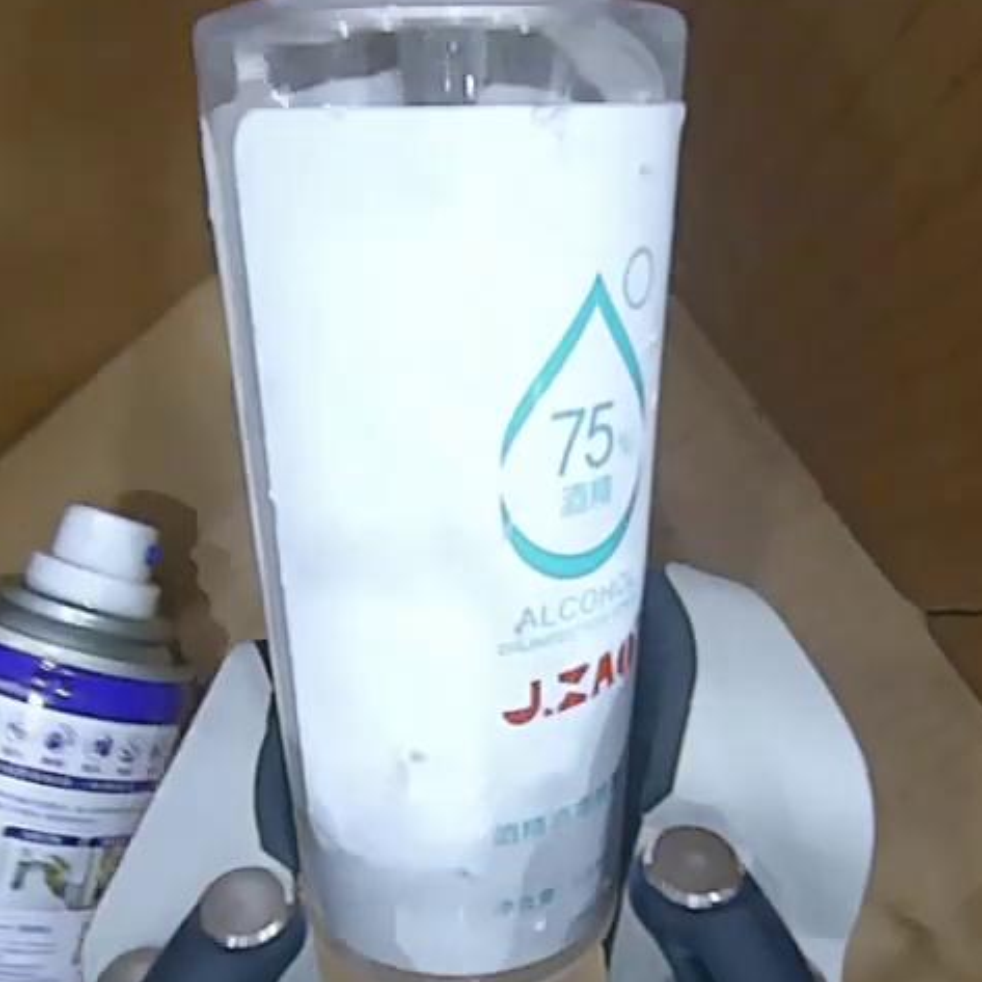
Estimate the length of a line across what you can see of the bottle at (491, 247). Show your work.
Physical size ≈ 3.6 cm
Edge pixels: (214, 247), (673, 247)
Size in the image = 673 - 214 = 459 px
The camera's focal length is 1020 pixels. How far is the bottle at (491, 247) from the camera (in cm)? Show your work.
Distance from the camera = focal length × physical size / size in the image = 1020 × 3.6 / 459 = 8.0 cm
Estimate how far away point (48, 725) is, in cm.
16.4
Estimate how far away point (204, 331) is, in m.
0.206
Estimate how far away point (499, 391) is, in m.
0.077
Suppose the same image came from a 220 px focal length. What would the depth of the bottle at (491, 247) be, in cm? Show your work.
Distance from the camera = focal length × physical size / size in the image = 220 × 3.6 / 459 = 1.7 cm
